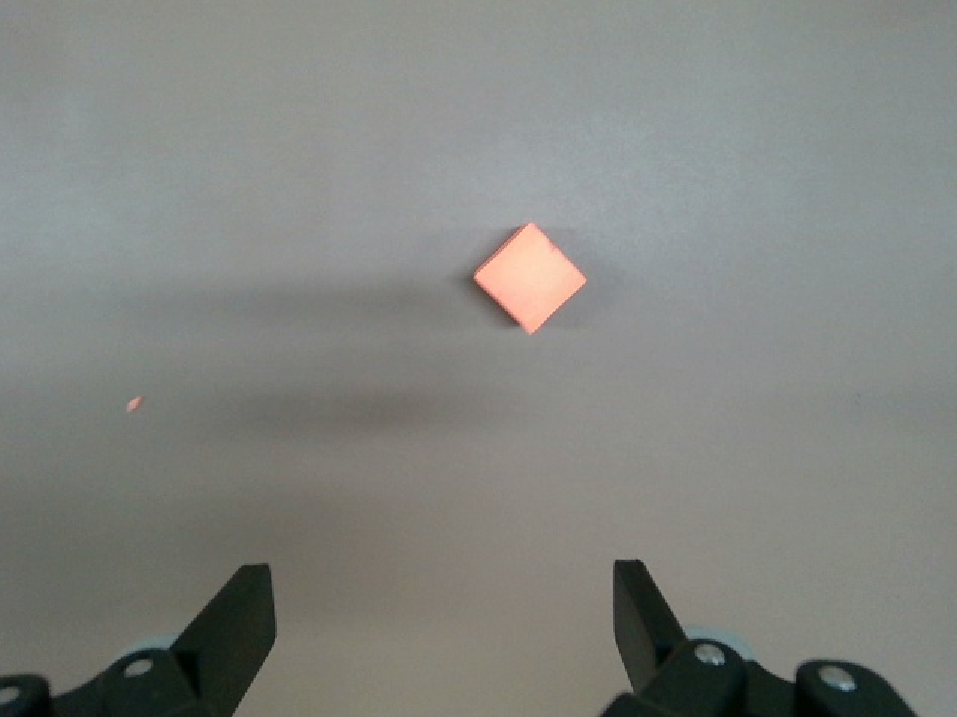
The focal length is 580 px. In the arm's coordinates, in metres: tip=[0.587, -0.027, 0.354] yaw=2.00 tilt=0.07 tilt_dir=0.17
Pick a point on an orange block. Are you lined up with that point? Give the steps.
Orange block: pixel (531, 278)
Where the gripper would land: (473, 354)
Gap right in the image ≈ 0.047 m
Gap up in the image ≈ 0.070 m
Image right, in the arm's axes = (cos(yaw), sin(yaw)) = (cos(2.00), sin(2.00)) = (-0.416, 0.909)
Image up, in the arm's axes = (-sin(yaw), cos(yaw)) = (-0.909, -0.416)
Move = gap right × image right + gap up × image up = 0.047 × (-0.416, 0.909) + 0.070 × (-0.909, -0.416) = (-0.083, 0.014) m
Target = tip + move = (0.587, -0.027) + (-0.083, 0.014) = (0.504, -0.013) m
Length of the move = √((-0.083)² + 0.014²) = 0.084 m
Lined up (within 0.02 m)? 0.084 ≥ 0.02, so no
